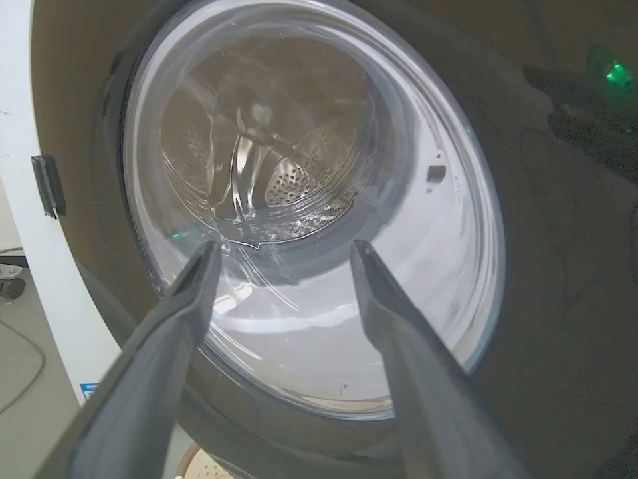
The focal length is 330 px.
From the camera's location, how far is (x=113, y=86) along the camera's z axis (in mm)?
276

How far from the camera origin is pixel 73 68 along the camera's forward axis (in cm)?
25.7

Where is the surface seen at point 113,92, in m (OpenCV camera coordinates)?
(-0.192, -0.137, 0.280)

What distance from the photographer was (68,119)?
27.5 centimetres

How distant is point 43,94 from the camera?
260 mm

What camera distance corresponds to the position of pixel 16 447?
487 millimetres

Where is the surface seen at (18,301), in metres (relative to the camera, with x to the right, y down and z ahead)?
(-0.794, 0.165, 0.773)

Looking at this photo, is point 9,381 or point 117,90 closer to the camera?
point 117,90

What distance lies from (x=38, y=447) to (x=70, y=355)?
0.750 ft

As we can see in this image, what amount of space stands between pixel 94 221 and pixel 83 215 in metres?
0.012

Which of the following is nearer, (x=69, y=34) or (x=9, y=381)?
(x=69, y=34)

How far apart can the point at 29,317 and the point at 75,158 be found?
0.713m

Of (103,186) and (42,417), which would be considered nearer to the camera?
(103,186)

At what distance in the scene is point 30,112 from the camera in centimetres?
28.1

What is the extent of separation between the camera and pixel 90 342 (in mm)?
427

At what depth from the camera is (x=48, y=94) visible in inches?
10.30

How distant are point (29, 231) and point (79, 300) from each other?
108mm
